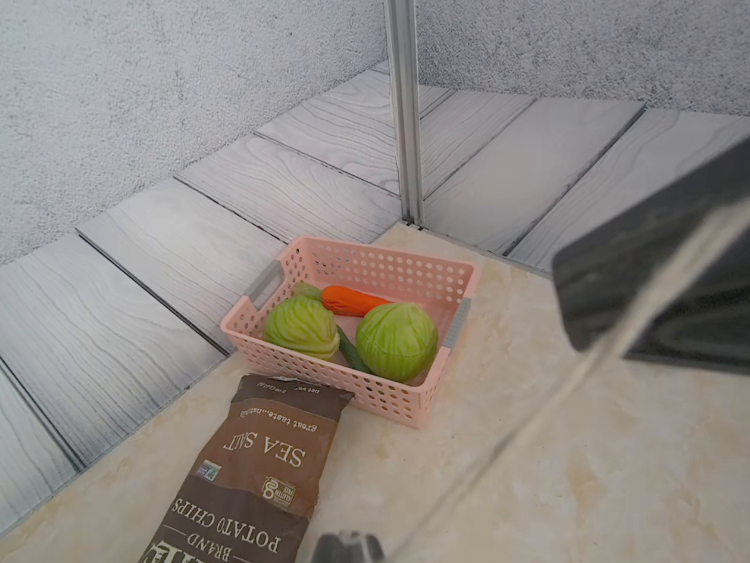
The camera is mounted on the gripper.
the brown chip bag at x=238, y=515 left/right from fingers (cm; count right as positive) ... -9.1
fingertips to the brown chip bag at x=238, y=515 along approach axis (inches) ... 7.8
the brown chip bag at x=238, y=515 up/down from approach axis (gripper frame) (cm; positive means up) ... -24.0
